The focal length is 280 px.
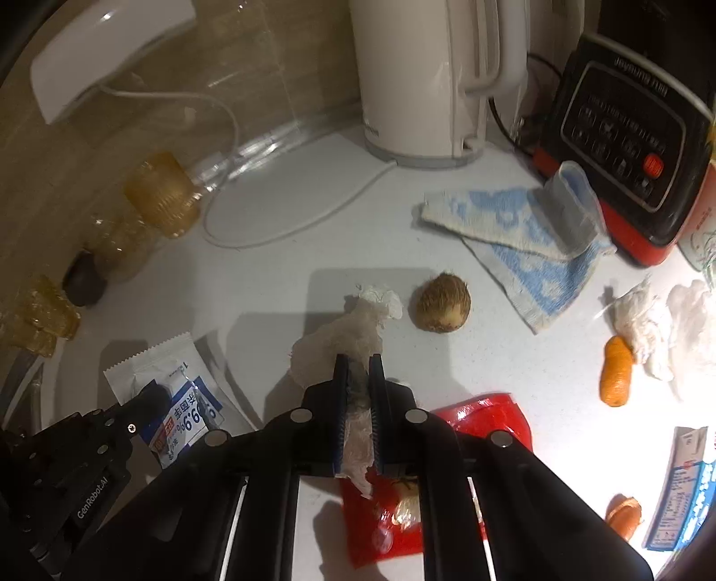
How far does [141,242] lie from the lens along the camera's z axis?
0.831 feet

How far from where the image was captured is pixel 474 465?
0.198 feet

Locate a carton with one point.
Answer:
[689, 492]

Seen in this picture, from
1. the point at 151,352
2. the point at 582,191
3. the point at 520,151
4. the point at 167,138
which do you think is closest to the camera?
the point at 151,352

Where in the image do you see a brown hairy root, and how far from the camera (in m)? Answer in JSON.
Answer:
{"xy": [443, 304], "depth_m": 0.154}

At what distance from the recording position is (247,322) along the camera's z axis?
200mm

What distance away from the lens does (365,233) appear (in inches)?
8.98

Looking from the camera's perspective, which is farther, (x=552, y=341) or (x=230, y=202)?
(x=230, y=202)

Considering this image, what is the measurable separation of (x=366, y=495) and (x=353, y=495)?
0.042ft

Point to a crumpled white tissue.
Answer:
(340, 340)

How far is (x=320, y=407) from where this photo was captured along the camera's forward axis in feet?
0.270

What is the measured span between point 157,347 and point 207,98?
0.280 meters

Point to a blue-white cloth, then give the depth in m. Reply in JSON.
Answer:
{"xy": [528, 237], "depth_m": 0.195}

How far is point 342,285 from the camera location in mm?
204

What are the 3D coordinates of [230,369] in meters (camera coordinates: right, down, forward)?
(-0.092, 0.054, 0.181)

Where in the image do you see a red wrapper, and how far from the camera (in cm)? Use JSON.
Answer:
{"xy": [483, 420], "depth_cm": 13.2}

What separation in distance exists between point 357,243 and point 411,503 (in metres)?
0.191

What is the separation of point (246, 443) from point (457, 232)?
0.680 ft

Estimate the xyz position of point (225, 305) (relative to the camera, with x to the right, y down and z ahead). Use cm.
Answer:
(-10.9, 0.9, 21.1)

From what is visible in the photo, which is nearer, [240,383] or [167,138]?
[240,383]

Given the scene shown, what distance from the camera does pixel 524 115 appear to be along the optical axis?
240mm

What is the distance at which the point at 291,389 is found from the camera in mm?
168
